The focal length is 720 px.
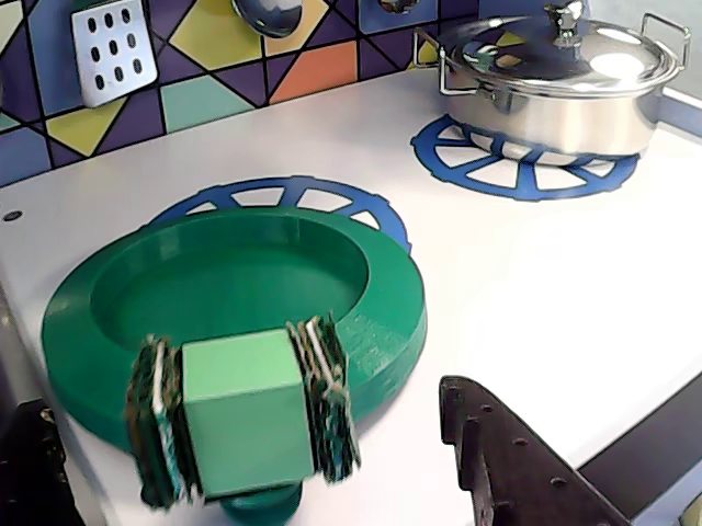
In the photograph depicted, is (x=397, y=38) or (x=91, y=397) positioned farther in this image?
(x=397, y=38)

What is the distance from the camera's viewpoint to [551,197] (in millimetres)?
329

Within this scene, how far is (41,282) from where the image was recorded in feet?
0.921

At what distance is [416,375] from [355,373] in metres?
0.032

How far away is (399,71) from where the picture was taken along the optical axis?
1.616ft

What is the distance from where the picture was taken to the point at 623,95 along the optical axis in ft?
1.085

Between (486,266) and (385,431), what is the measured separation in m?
0.096

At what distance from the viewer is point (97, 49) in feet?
1.127

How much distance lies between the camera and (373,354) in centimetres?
20.8

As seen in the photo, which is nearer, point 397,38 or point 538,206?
point 538,206

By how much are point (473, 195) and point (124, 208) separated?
0.163m

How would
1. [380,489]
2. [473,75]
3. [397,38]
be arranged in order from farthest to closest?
[397,38], [473,75], [380,489]

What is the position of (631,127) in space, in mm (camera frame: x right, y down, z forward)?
(124, -64, 342)

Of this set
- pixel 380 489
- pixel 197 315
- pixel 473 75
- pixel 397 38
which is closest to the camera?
pixel 380 489

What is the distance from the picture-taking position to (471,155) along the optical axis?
371mm

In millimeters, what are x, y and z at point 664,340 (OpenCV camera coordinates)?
(97, 27, 238)

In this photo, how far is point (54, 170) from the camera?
37.5cm

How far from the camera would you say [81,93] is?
350mm

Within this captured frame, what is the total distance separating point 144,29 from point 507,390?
0.266 meters

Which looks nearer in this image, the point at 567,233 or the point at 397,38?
the point at 567,233

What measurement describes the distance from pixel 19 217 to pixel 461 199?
0.208m

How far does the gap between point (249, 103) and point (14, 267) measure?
0.616 feet

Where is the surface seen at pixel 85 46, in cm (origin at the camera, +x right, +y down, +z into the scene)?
(-14.1, -10.4, 33.8)
